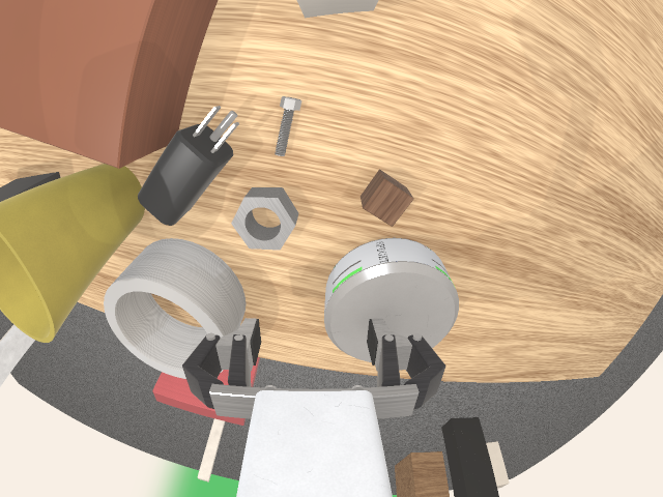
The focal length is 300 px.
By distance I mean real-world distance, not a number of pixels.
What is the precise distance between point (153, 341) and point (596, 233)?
1.201 ft

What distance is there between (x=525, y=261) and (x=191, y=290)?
0.229 meters

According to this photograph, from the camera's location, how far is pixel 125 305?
0.176m

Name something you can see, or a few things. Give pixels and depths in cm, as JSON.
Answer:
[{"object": "bolt", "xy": [286, 122], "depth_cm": 14.2}, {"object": "cube", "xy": [385, 198], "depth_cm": 15.0}, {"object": "plug", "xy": [186, 169], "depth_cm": 12.6}, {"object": "nut", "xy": [260, 232], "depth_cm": 17.4}, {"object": "can", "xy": [388, 294], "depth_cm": 16.2}, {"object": "cup", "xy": [52, 243], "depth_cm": 8.8}]

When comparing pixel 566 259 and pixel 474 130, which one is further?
pixel 566 259

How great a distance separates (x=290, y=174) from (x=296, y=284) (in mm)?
77

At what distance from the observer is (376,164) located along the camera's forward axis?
16.0 centimetres

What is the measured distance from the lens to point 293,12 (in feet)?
0.388

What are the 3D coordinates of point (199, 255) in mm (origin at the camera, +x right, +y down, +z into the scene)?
(-86, 4, 181)

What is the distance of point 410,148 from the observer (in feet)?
0.509

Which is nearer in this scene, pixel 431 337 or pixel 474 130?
pixel 474 130

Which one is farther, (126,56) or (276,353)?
(276,353)

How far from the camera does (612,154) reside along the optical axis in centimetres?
14.4

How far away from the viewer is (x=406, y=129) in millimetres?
150

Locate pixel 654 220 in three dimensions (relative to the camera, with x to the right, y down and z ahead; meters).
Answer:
(0.314, -0.027, 0.166)

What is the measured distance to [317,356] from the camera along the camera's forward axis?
242 mm

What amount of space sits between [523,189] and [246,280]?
0.198 m

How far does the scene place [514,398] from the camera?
6.189 feet
